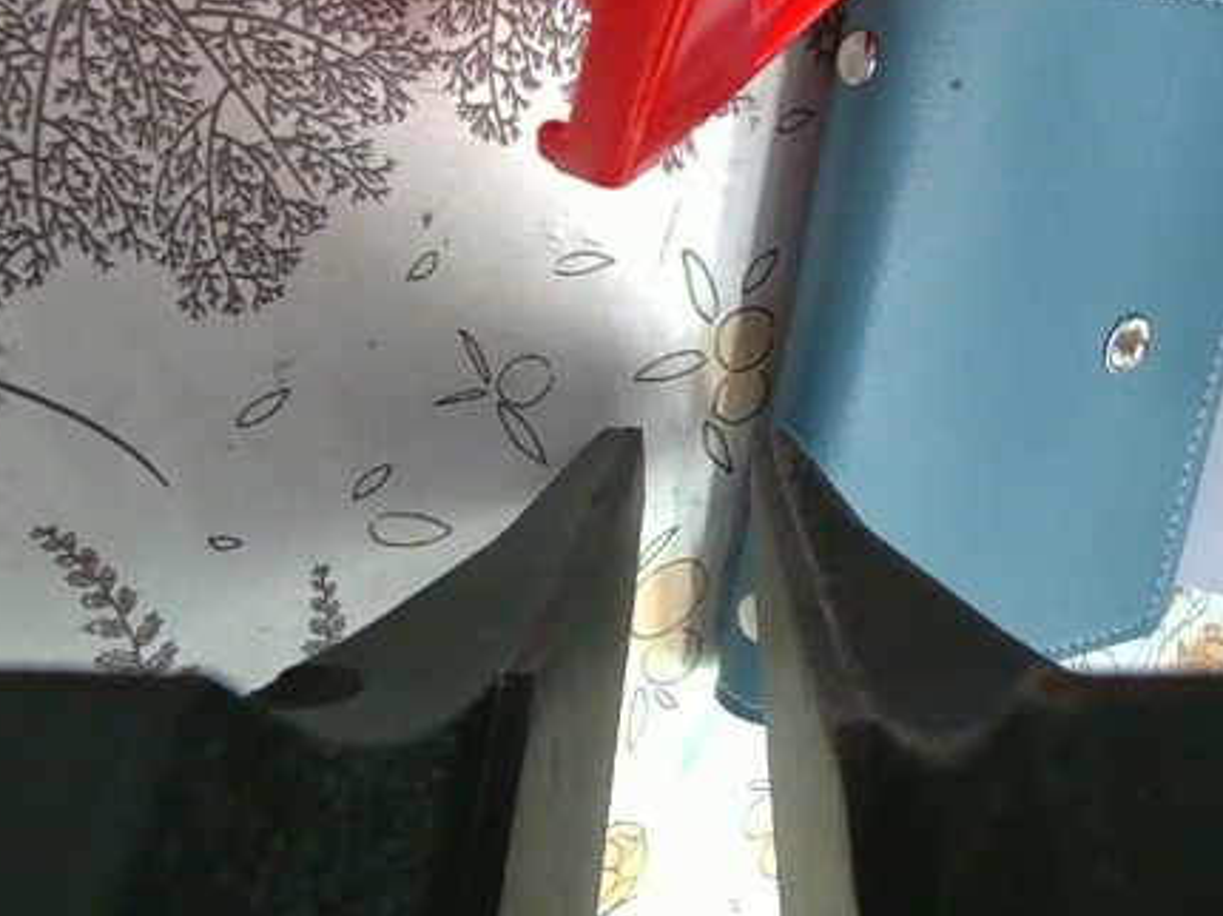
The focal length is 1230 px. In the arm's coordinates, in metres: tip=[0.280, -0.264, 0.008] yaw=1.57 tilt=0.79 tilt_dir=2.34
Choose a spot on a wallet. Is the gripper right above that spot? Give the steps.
Wallet: pixel (1062, 132)
Going straight down, the gripper lands at: (662, 426)
Offset right in the image ≈ 0.046 m
Offset up in the image ≈ 0.036 m
Image right, in the arm's axes = (cos(yaw), sin(yaw)) = (cos(1.57), sin(1.57)) = (0.001, 1.000)
Image up, in the arm's axes = (-sin(yaw), cos(yaw)) = (-1.000, 0.001)
Move = offset right × image right + offset up × image up = 0.046 × (0.001, 1.000) + 0.036 × (-1.000, 0.001) = (-0.036, 0.046) m
New position = tip + move = (0.280, -0.264) + (-0.036, 0.046) = (0.244, -0.218) m
Distance to move = √((-0.036)² + 0.046²) = 0.058 m
Lined up (within 0.02 m)? 0.058 ≥ 0.02, so no
